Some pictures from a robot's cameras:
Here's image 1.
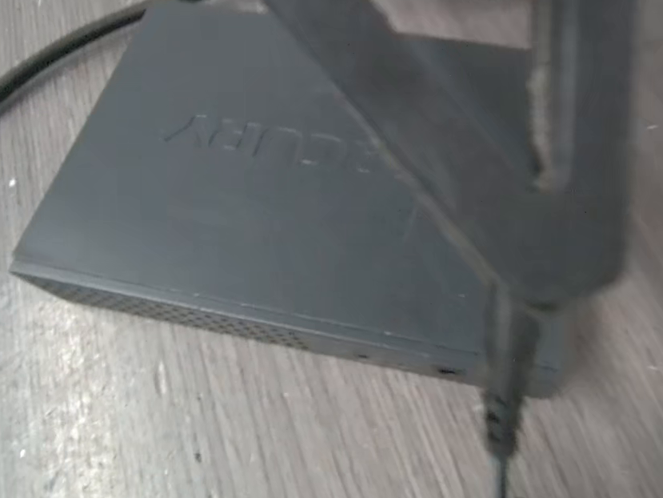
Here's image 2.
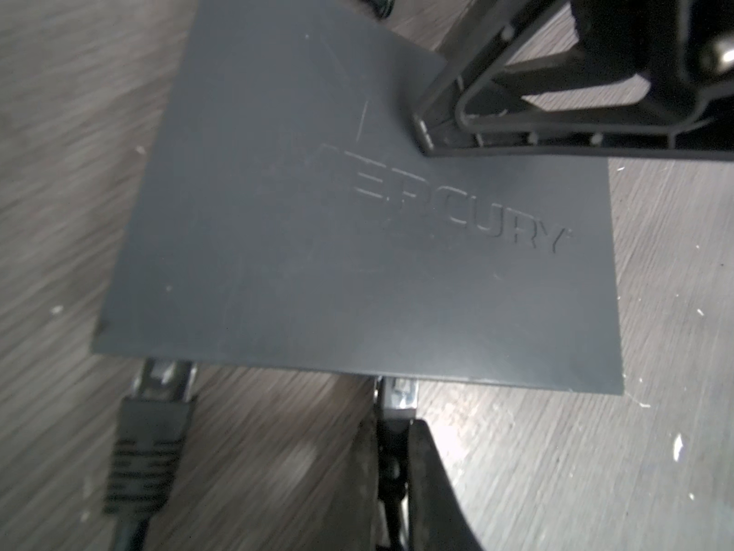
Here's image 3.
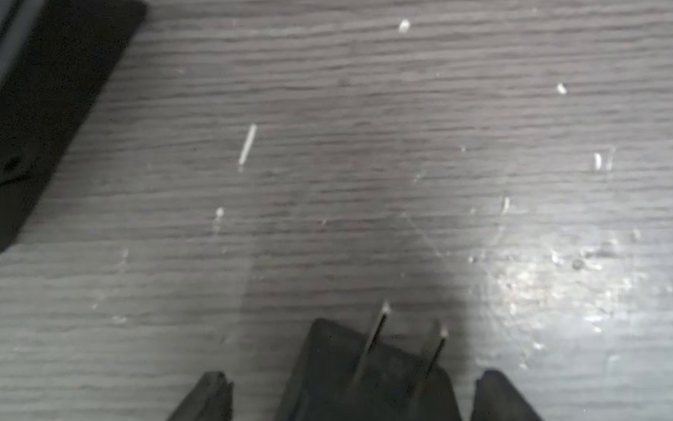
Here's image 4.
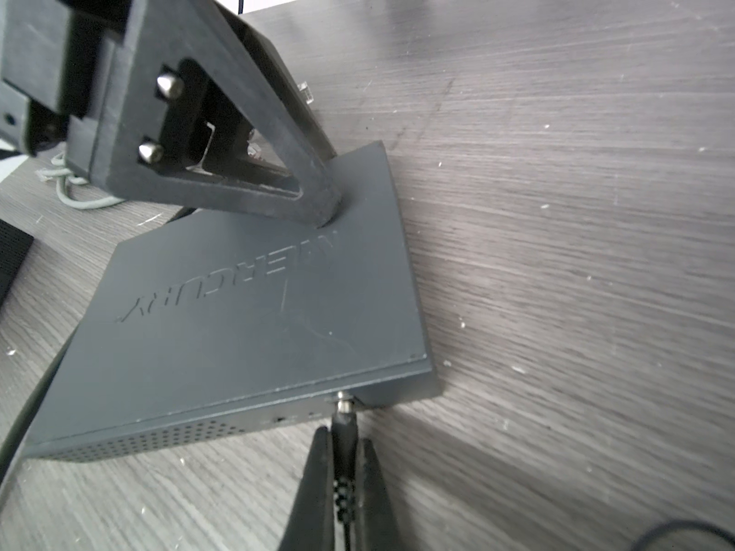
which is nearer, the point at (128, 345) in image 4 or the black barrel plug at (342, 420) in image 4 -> the black barrel plug at (342, 420) in image 4
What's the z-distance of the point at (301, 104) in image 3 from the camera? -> 0.094 metres
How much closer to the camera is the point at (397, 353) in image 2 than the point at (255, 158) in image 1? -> 0.090 metres
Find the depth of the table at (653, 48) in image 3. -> 0.086 metres
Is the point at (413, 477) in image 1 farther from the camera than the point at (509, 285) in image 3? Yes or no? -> yes
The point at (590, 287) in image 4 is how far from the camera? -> 0.105 metres
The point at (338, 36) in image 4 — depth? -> 0.294 metres
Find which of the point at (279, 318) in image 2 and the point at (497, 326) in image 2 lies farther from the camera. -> the point at (497, 326) in image 2
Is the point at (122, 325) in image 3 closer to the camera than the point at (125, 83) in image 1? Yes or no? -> yes
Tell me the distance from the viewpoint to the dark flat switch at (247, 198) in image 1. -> 0.172 metres
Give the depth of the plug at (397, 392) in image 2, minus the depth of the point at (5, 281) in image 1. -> -0.120 metres
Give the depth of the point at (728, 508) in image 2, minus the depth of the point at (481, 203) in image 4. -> 0.022 metres
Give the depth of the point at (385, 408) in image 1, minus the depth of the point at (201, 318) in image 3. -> 0.053 metres
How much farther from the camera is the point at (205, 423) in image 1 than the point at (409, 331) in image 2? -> 0.085 metres
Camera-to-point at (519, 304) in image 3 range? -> 0.104 metres
